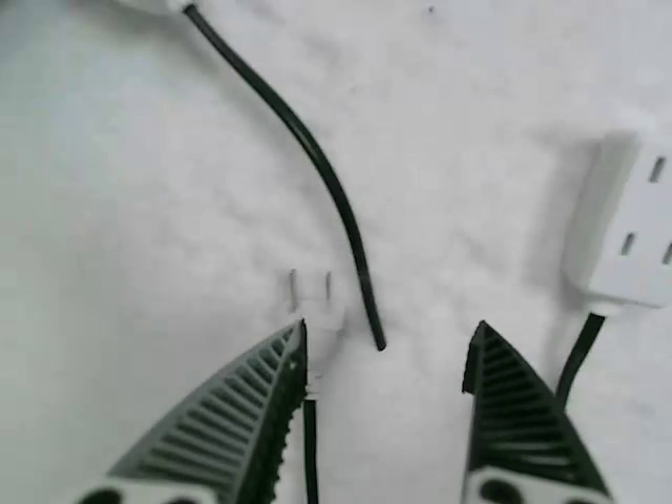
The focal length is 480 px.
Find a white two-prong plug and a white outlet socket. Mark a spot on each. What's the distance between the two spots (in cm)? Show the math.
White two-prong plug: at (311, 296), depth ≈ 17.3 cm
White outlet socket: at (630, 231), depth ≈ 15.0 cm
Difference in the image plane ≈ 10.3 cm
Depth difference = 17.3 − 15.0 = 2.3 cm
Distance = √(difference in the image plane² + depth difference²) = √(10.3² + 2.3²) = 10.6 cm
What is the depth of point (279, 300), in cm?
17.4
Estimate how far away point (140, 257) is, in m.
0.171
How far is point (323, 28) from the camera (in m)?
0.137
